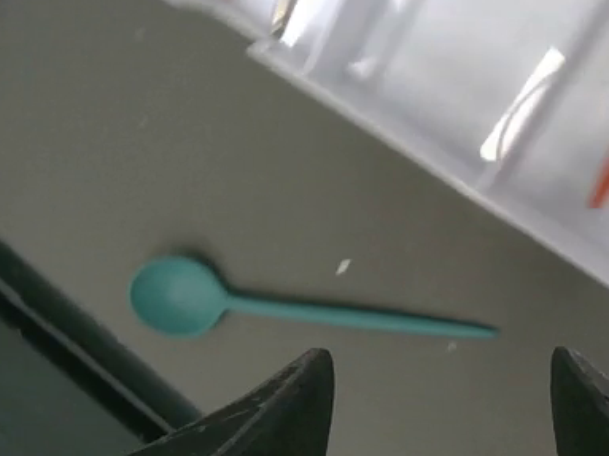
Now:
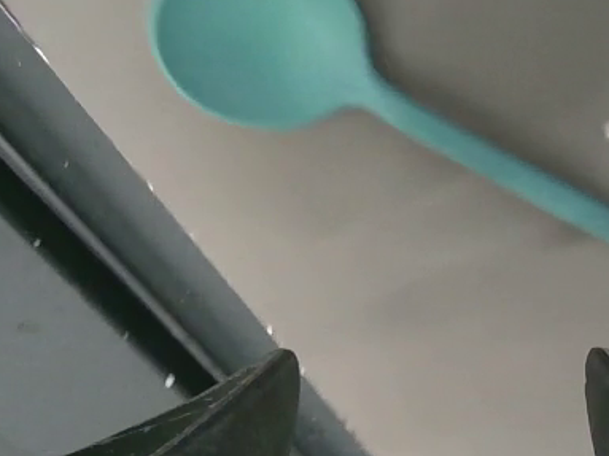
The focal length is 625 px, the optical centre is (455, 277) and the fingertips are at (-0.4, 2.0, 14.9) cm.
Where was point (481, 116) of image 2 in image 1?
[283, 292]
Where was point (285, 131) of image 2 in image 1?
[202, 332]
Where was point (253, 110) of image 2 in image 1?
[185, 328]
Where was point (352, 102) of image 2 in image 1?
[225, 309]
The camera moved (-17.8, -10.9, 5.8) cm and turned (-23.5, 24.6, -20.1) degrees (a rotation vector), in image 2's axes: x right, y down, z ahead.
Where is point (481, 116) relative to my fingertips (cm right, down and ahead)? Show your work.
Same point in image 1: (283, 292)
Lens distortion: small
Without the rotation = (283, 292) rotated by (23.5, -24.6, 20.1) degrees = (-48, -160)
Parallax in x = -48 - 481 = -529 px
Pixels from centre = -48 - 455 = -503 px
Depth = (focal length × move right - pixels from centre × move ahead) / parallax = (625 × (-17.8) - (-503) × 5.8) / (-529) = (-11125 - (-2917.4)) / (-529) = -8207.6 / (-529) = 15.5 cm
Right of the camera = (x - centre x) × depth / focal length = (481 - 455) × 15.5 / 625 = 0.6 cm
Down from the camera = (y - centre y) × depth / focal length = (116 - 277) × 15.5 / 625 = -4.0 cm
Offset = (right, down, depth) - fingertips = (0.6, -4.0, 15.5) - (-0.4, 2.0, 14.9) = (1.0, -6.0, 0.6) cm
Between the fingers? no
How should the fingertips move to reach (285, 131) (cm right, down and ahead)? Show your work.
Same point in image 1: (202, 332)
Lens distortion: small
Without the rotation = (202, 332) rotated by (23.5, -24.6, 20.1) degrees = (-206, -164)
Parallax in x = -206 - 285 = -491 px
Pixels from centre = -206 - 455 = -661 px
Depth = (focal length × move right - pixels from centre × move ahead) / parallax = (625 × (-17.8) - (-661) × 5.8) / (-491) = (-11125 - (-3833.8)) / (-491) = -7291.2 / (-491) = 14.8 cm
Right of the camera = (x - centre x) × depth / focal length = (285 - 455) × 14.8 / 625 = -4.0 cm
Down from the camera = (y - centre y) × depth / focal length = (131 - 277) × 14.8 / 625 = -3.5 cm
Offset = (right, down, depth) - fingertips = (-4.0, -3.5, 14.8) - (-0.4, 2.0, 14.9) = (-3.6, -5.5, -0.1) cm
Between the fingers? no
